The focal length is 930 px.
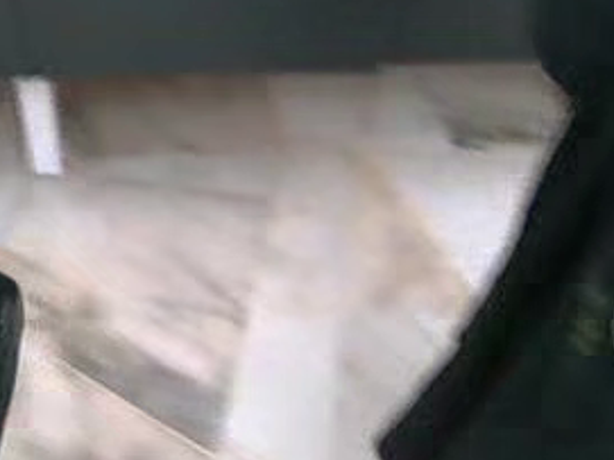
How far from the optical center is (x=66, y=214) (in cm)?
105.3

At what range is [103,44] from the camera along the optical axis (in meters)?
0.893

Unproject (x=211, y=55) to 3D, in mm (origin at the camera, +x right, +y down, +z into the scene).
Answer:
(-97, -177, 926)

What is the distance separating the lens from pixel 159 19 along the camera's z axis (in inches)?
34.88

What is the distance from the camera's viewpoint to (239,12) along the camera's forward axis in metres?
0.895

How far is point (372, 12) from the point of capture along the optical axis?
0.922 metres

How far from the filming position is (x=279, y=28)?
3.001 feet

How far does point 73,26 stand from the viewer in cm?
87.4

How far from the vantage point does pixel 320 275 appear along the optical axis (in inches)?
40.46

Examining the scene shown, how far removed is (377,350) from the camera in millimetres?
963
